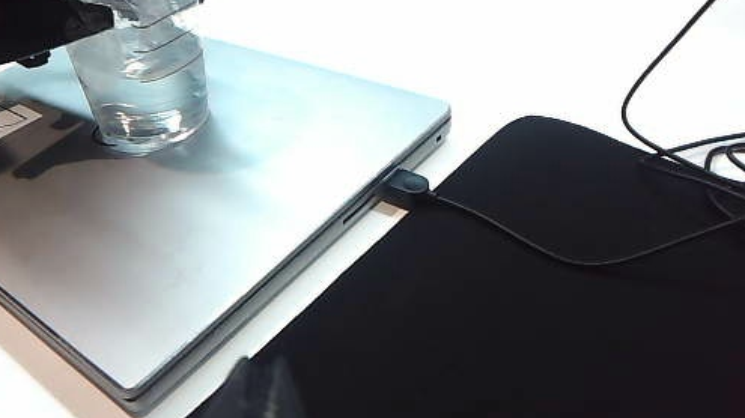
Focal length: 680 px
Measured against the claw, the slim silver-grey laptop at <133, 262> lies left.
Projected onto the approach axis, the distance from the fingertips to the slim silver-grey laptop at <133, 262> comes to 0.16m.
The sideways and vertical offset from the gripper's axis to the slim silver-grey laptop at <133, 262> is 0.08m to the left and 0.13m down.
